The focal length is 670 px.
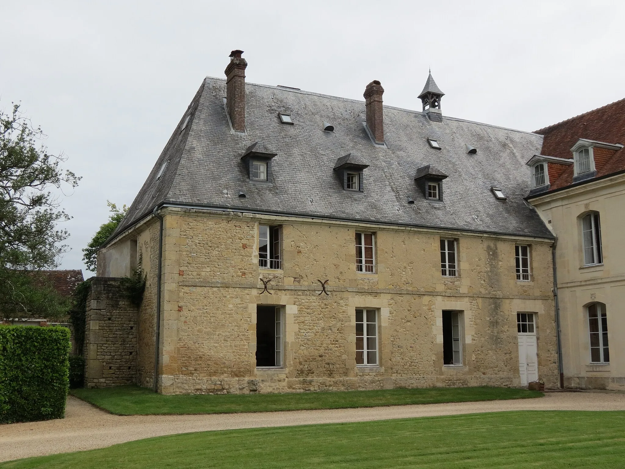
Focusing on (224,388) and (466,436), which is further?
(224,388)

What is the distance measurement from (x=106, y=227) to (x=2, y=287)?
47.8ft

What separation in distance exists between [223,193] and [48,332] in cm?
566

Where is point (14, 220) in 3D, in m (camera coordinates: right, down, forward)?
(-7.82, -0.36, 17.64)

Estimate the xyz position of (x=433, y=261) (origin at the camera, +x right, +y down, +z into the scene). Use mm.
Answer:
(3470, 773, 19203)

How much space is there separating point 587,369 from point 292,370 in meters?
9.05

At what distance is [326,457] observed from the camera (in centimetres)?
816

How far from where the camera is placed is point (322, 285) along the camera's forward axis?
695 inches

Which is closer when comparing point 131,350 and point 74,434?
point 74,434

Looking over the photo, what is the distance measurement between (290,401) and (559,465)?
853 centimetres

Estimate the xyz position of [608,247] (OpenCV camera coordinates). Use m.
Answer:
(8.46, 0.37, 19.19)

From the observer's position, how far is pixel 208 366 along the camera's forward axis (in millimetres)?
16047

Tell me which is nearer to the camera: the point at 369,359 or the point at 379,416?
the point at 379,416

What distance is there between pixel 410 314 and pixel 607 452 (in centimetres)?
1035

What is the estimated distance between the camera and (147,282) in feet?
58.3

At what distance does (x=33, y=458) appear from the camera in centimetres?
895

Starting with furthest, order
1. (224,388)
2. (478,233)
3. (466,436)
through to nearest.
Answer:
(478,233), (224,388), (466,436)

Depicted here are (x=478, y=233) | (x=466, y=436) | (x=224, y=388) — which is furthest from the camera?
(x=478, y=233)

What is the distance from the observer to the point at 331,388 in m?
17.3

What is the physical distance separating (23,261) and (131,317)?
3.14 metres

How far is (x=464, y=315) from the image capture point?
19.4 meters

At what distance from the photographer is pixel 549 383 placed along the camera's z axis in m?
20.1

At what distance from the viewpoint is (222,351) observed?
16.2m
